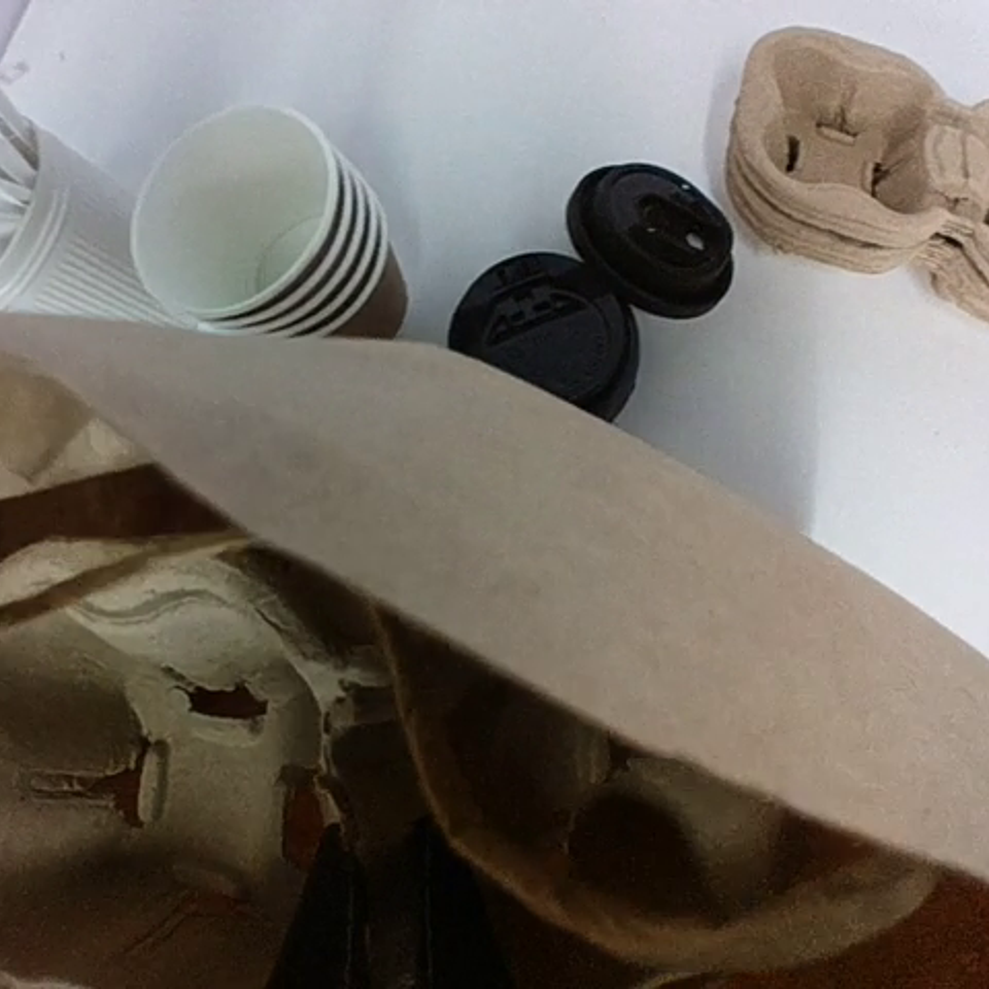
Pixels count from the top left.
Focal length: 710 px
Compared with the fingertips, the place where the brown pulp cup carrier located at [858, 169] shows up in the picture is higher.
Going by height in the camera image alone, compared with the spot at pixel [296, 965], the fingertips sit higher.
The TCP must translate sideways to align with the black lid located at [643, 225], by 118 millimetres right.
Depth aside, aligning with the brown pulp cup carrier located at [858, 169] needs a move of 228 millimetres right and 111 millimetres up.
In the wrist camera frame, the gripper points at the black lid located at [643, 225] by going up.
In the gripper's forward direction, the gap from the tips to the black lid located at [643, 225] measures 262 millimetres.
